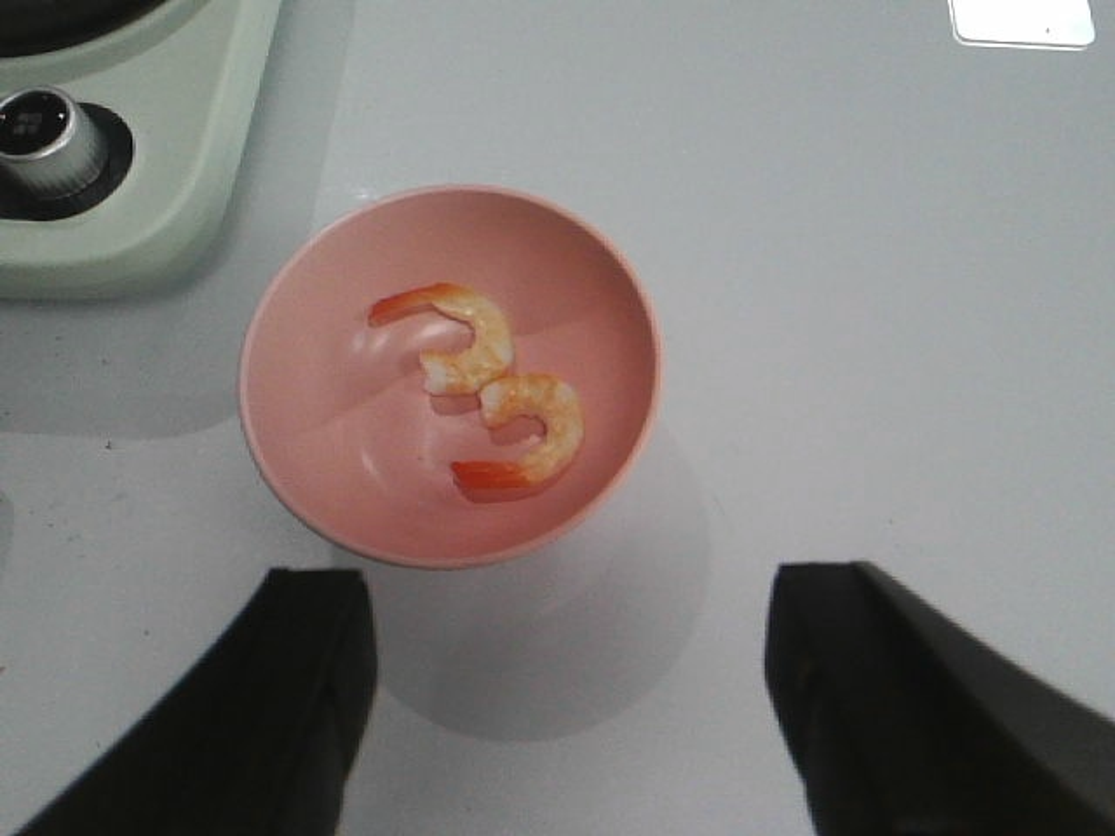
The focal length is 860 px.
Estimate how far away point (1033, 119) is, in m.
0.385
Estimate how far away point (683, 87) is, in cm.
39.5
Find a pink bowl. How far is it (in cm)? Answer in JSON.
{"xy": [351, 443], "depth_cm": 31.0}
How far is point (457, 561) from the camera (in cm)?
24.7
